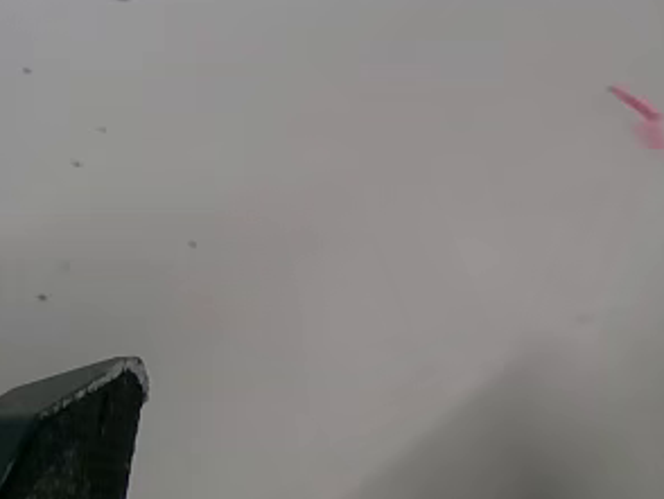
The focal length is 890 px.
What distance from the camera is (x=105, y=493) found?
89mm

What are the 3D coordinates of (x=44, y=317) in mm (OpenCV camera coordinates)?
(-50, 12, 157)

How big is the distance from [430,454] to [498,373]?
0.066 feet

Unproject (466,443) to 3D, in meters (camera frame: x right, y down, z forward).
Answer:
(0.022, 0.032, 0.143)

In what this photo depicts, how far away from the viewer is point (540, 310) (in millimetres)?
161

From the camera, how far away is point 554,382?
0.493ft

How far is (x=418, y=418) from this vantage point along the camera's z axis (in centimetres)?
14.6

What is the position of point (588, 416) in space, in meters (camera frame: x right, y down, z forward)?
(0.043, 0.028, 0.145)

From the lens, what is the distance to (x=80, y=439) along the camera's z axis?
0.271 ft

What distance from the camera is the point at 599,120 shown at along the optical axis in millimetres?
198

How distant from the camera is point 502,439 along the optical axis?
14.3 cm

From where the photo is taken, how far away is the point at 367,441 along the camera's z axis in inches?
5.61

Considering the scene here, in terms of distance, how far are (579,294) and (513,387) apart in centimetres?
2.5

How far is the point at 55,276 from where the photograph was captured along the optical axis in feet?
0.535
